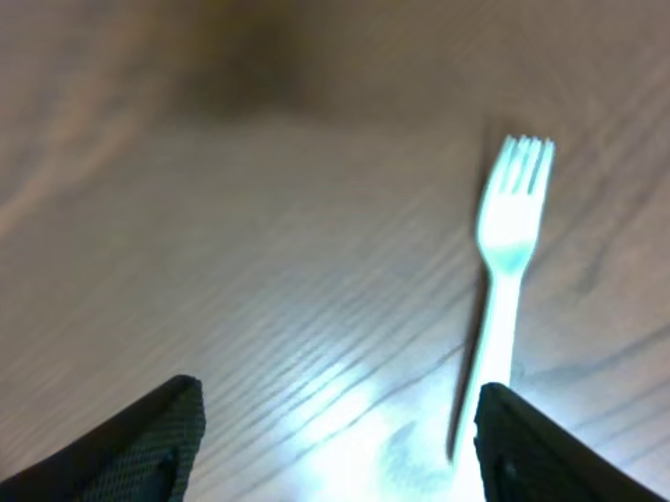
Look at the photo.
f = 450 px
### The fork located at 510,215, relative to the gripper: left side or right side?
Right

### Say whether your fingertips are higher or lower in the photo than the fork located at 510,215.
Lower

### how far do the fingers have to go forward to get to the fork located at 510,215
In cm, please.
11.3 centimeters

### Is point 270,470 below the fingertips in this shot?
Yes

